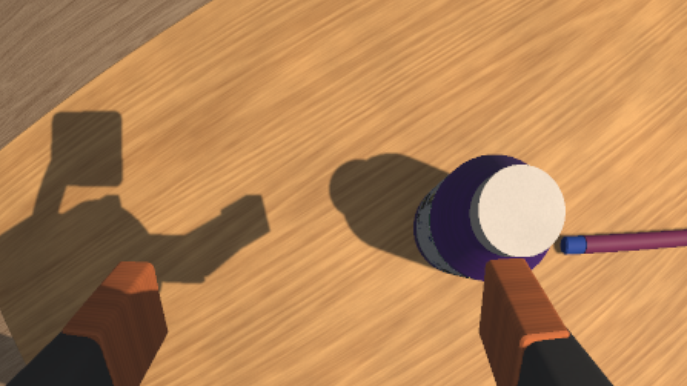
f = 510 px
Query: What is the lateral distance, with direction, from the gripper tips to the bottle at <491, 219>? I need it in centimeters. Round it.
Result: Centering the tool tip on the bottle at <491, 219> calls for a sideways translation of 5 centimeters to the right.
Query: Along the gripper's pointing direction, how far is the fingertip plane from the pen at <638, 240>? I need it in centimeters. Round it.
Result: To be level with the pen at <638, 240>, the gripper must still advance 14 centimeters.
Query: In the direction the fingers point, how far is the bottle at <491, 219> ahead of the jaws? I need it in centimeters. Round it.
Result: Only counting the approach direction, the bottle at <491, 219> is forward of the fingertip plane by 6 centimeters.
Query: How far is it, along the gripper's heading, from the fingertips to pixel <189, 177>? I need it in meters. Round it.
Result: Measured along the approach axis, the fingertips are short of pixel <189, 177> by 0.16 meters.
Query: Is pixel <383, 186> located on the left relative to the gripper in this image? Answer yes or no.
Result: No
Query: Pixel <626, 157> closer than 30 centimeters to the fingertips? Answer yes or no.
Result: Yes
